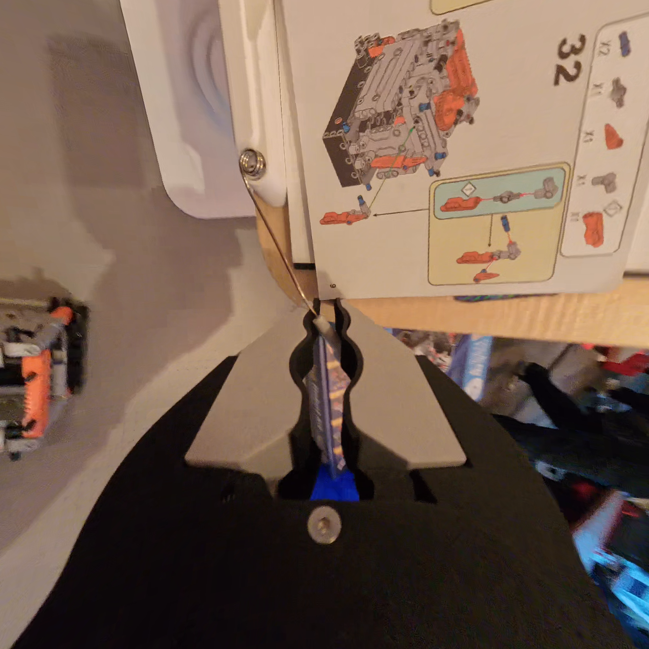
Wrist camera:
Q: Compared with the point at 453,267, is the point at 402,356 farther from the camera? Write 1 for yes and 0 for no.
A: 0
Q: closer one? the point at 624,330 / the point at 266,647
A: the point at 266,647
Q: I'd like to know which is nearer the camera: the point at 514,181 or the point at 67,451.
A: the point at 514,181
